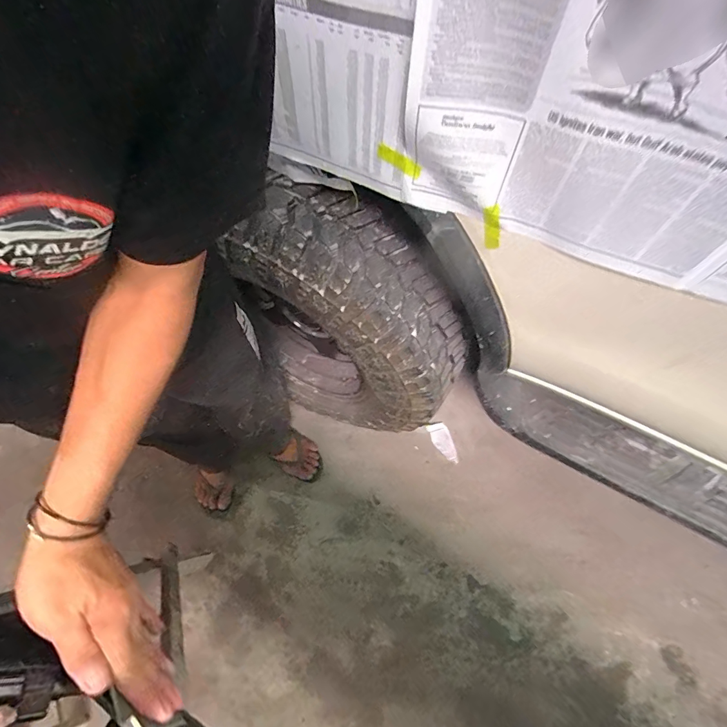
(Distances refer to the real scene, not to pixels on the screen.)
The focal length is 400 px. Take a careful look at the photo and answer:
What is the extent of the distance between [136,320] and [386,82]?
1.001 feet

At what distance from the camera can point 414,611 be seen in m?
1.034

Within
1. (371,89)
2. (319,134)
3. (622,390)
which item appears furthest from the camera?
(622,390)

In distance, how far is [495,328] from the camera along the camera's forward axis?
23.19 inches

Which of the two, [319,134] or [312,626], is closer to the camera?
[319,134]

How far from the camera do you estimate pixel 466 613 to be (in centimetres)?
102.3

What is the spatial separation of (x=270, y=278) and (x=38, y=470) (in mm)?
1170

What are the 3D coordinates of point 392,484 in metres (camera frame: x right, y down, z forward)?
(0.089, 0.367, 1.200)

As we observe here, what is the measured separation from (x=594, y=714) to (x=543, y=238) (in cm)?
108.4

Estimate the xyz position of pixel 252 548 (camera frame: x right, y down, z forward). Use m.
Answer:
(-0.310, 0.517, 1.103)

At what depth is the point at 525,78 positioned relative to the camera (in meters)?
0.309

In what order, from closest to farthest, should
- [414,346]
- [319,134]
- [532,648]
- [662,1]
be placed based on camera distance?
[662,1], [319,134], [414,346], [532,648]

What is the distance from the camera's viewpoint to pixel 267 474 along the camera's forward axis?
3.964ft

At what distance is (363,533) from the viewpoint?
113.8 cm

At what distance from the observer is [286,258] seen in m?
0.634

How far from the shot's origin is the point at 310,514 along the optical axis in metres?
1.165

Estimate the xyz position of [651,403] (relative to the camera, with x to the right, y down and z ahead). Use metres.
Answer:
(0.417, 0.057, 0.572)

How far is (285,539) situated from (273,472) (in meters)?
0.195

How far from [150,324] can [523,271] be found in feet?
1.355

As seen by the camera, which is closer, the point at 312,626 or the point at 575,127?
the point at 575,127

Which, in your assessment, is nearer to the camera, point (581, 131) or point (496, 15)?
point (496, 15)

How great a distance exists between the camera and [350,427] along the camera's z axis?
1278 millimetres

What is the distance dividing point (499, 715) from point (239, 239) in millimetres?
1174
